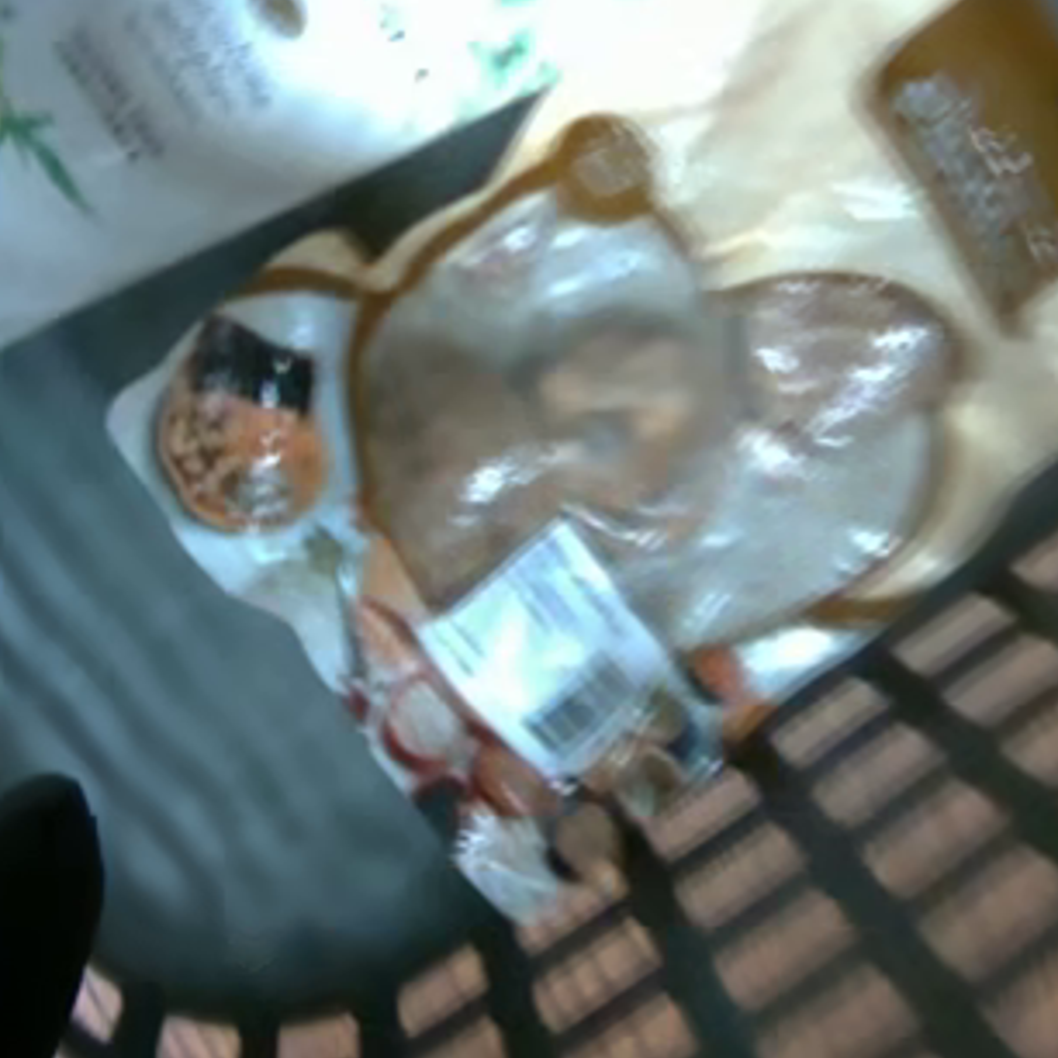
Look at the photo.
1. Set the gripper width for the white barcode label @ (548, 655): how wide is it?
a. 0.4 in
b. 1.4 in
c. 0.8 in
b
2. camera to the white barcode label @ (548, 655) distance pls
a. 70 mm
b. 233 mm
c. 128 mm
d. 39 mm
b
